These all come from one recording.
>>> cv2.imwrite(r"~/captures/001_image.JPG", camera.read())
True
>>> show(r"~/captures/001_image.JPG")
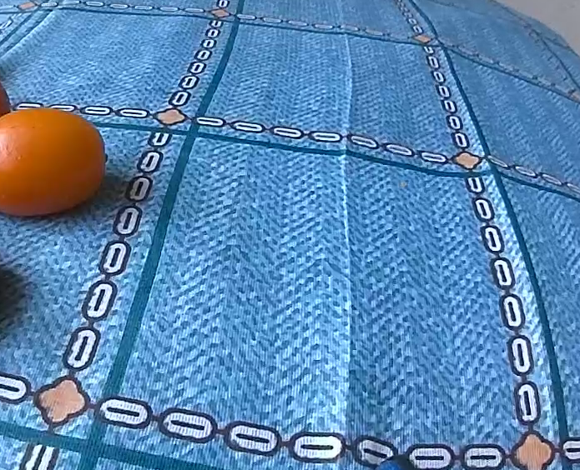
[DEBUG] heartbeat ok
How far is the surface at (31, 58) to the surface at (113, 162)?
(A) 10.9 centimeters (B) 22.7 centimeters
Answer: A
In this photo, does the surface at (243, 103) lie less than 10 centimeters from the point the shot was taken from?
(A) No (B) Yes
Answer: A
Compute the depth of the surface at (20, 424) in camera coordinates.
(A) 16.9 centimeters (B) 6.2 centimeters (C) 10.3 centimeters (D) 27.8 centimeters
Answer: C
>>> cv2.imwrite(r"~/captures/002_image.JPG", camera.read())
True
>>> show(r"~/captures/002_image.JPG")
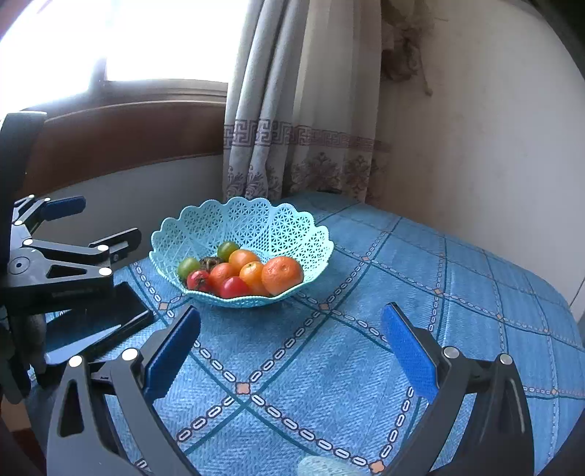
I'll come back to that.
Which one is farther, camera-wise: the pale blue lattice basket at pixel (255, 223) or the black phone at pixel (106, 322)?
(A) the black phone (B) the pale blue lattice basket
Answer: B
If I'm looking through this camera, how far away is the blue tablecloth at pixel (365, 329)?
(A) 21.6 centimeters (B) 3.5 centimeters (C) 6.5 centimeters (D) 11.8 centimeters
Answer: A
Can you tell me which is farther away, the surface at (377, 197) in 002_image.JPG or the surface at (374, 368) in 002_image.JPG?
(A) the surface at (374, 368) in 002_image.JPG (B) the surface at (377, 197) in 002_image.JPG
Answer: B
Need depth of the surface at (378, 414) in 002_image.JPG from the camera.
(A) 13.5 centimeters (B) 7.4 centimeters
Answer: A
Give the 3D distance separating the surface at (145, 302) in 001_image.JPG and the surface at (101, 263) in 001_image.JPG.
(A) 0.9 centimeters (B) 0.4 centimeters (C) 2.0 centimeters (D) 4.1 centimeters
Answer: C
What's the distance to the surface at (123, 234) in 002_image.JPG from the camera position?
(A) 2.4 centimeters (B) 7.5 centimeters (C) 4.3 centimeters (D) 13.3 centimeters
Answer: D
